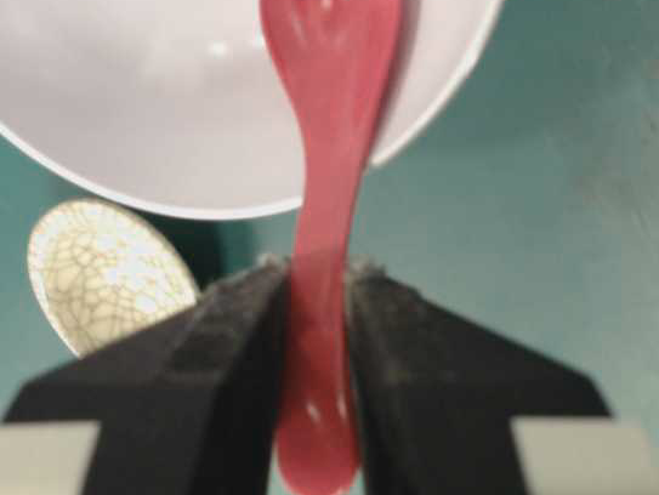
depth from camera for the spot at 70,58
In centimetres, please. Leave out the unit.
21.1

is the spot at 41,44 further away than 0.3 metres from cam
nope

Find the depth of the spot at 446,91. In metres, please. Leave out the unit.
0.165

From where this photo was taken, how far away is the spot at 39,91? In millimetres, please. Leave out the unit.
205

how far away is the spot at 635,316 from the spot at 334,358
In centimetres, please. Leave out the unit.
12.7

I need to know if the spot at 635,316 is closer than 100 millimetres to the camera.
nope

